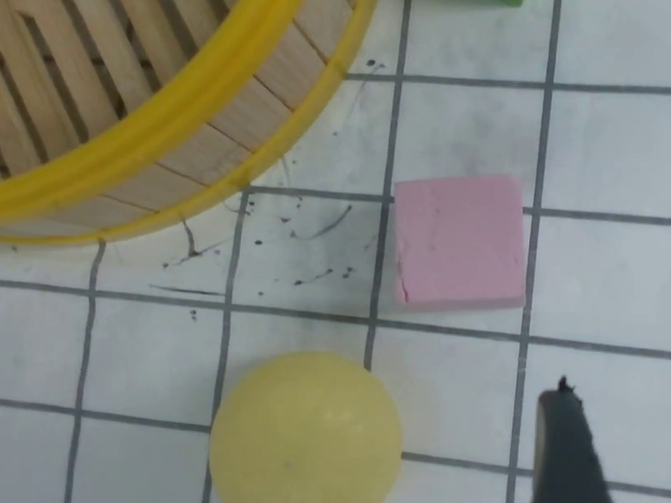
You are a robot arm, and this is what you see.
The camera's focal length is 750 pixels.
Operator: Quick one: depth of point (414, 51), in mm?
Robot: Around 246 mm.
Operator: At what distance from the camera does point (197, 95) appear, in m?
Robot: Roughly 0.193 m.
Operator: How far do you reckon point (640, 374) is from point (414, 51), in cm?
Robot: The distance is about 12.5 cm.
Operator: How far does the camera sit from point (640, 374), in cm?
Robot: 21.7 cm or so.
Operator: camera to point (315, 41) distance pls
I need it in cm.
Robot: Approximately 22.0 cm.
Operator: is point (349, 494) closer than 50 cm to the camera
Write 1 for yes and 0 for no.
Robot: 1
